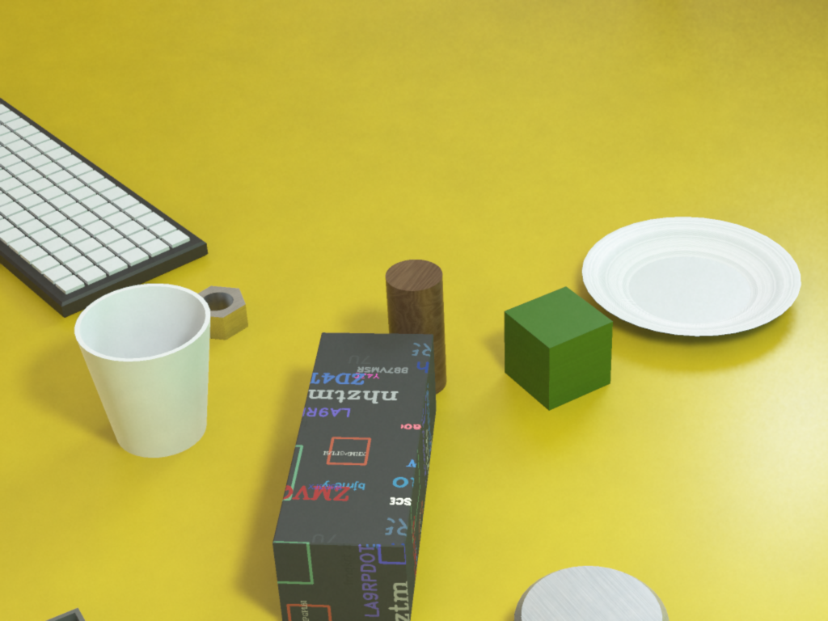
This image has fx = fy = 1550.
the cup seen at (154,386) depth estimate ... 990 mm
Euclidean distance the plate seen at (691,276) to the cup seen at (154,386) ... 427 mm
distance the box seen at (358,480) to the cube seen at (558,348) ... 193 mm
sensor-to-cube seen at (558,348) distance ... 1032 mm
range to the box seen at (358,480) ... 909 mm
